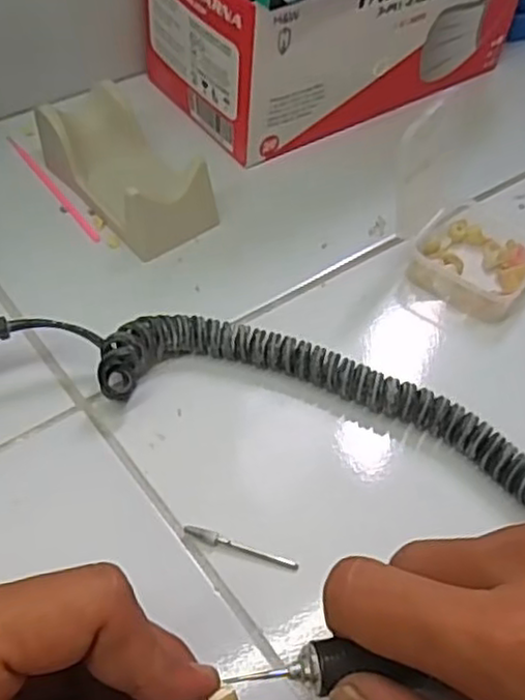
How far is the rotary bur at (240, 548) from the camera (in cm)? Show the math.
Endpoints: (183, 527), (297, 570)
Actual size ~ 4.6 cm
Apparent size = sqrt((297 - 183)**2 + (570 - 527)**2) = 122 px
Focal length ~ 720 px
Depth = focal length * actual size / apparent size = 720 * 4.6 / 122 = 27.1 cm
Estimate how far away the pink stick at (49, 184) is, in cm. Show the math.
Endpoints: (8, 141), (101, 240)
Actual size ~ 7.1 cm
Apparent size = sqrt((101 - 8)**2 + (240 - 141)**2) = 136 px
Depth = focal length * actual size / apparent size = 720 * 7.1 / 136 = 37.6 cm
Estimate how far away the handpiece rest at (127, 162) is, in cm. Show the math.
Endpoints: (45, 105), (186, 243)
Actual size ~ 9.8 cm
Apparent size = sqrt((186 - 45)**2 + (243 - 105)**2) = 197 px
Depth = focal length * actual size / apparent size = 720 * 9.8 / 197 = 35.8 cm
